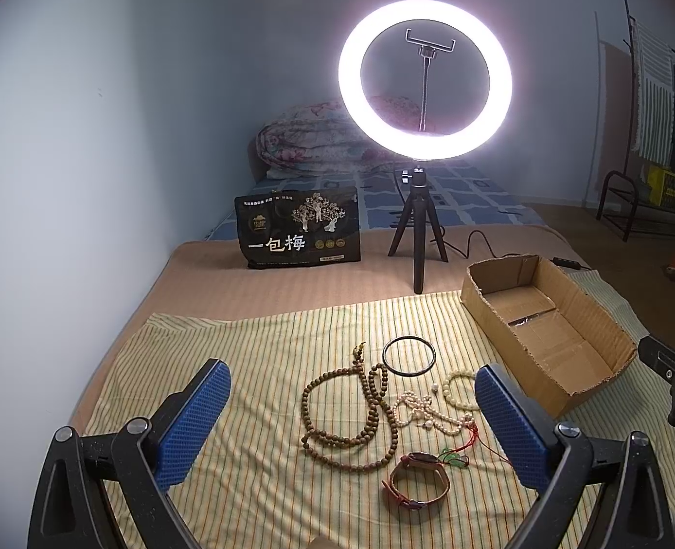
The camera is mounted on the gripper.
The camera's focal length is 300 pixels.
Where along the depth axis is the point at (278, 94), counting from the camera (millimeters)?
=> 1233
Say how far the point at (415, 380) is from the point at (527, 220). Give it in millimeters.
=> 663
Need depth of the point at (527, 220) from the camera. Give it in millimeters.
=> 732
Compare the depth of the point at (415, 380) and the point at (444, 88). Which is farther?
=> point at (444, 88)
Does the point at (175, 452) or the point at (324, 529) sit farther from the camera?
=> point at (324, 529)
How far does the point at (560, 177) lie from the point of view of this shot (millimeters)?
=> 1570
